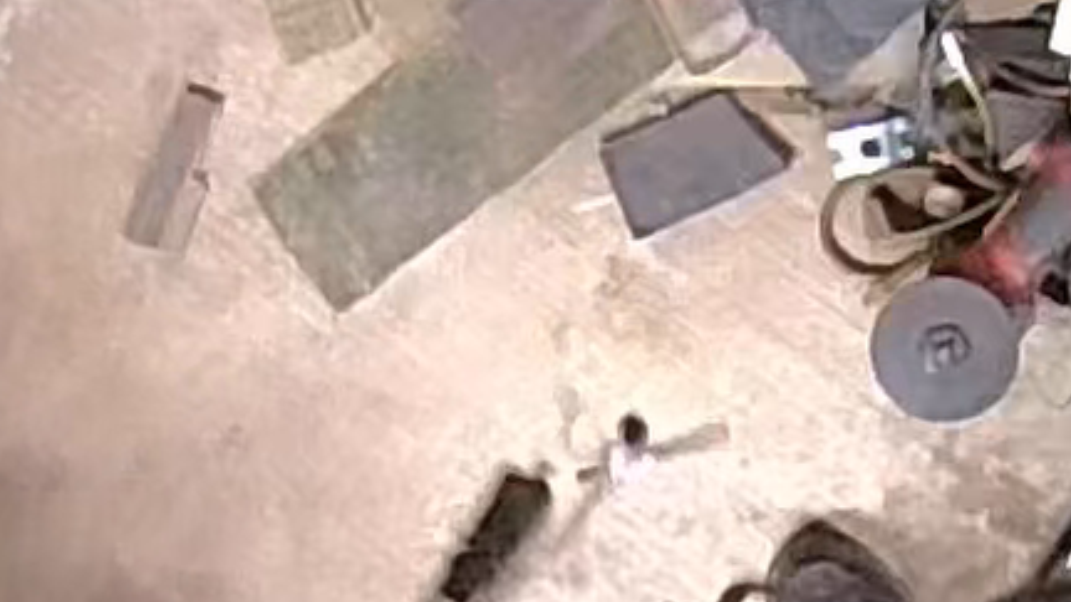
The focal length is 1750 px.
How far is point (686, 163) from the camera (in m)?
1.178
